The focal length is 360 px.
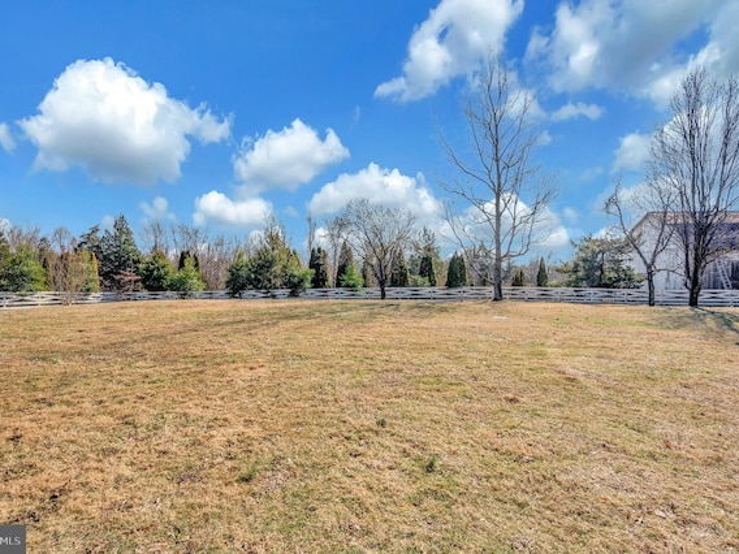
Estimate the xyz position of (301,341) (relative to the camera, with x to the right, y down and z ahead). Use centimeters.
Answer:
(-156, 146, 802)

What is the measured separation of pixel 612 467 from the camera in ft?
10.9

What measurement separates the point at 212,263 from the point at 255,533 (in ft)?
146

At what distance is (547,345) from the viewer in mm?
8081

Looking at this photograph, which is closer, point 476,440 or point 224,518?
point 224,518

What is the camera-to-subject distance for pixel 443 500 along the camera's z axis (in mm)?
2793

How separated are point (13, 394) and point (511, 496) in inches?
246

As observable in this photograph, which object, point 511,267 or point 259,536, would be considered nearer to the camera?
point 259,536

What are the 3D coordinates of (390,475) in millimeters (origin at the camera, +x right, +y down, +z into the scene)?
(174, 1700, 3085)

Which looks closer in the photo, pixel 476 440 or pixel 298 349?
pixel 476 440

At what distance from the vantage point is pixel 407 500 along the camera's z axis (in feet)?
9.11

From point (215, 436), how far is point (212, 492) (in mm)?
947

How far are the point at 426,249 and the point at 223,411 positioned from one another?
3186cm

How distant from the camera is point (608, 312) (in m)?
14.1

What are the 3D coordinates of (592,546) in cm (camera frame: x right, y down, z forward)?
(142, 173, 237)

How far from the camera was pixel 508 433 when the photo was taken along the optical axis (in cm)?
388

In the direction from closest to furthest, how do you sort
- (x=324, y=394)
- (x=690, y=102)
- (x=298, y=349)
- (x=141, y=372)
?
(x=324, y=394) < (x=141, y=372) < (x=298, y=349) < (x=690, y=102)

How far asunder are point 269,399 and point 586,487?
11.4 ft

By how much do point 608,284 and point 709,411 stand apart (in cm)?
2342

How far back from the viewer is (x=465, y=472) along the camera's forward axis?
3.15m

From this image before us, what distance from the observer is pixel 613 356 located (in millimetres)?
7119

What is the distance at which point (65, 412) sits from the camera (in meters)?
4.14

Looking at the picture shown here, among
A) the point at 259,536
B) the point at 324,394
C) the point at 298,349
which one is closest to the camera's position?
the point at 259,536
